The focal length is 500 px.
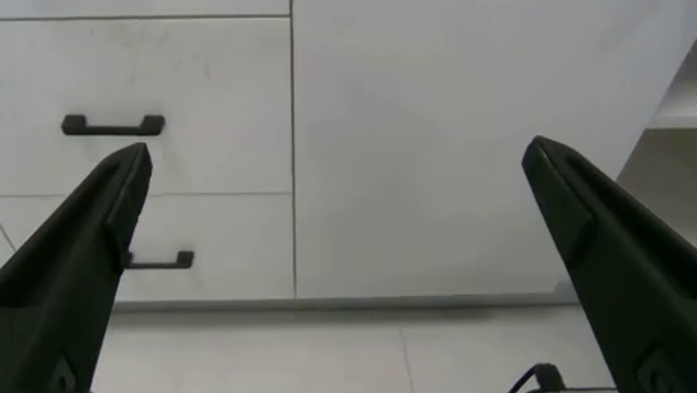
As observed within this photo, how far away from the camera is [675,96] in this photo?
624 mm

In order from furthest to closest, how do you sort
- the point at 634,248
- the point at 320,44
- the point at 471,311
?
the point at 471,311 > the point at 320,44 > the point at 634,248

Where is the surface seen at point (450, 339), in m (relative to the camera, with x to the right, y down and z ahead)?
(0.163, 0.230, 0.823)

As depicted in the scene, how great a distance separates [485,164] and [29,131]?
505 millimetres

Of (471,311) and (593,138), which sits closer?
(593,138)

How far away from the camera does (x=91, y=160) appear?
20.70 inches

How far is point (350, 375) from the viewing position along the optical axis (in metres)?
0.765

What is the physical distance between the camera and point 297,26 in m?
0.456

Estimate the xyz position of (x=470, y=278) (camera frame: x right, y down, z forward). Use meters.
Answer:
(0.173, 0.117, 0.733)

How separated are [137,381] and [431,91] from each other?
58.8 cm

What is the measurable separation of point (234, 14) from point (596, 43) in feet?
1.152

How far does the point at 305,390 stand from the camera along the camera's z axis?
2.431 ft

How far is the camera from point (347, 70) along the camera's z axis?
492 mm

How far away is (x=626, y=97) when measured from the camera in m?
0.551

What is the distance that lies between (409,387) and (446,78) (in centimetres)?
47.9

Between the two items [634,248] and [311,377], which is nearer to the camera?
[634,248]

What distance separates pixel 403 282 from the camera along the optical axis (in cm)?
72.4

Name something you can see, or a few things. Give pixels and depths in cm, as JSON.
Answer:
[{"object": "drawers", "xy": [111, 105], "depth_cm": 48.6}]
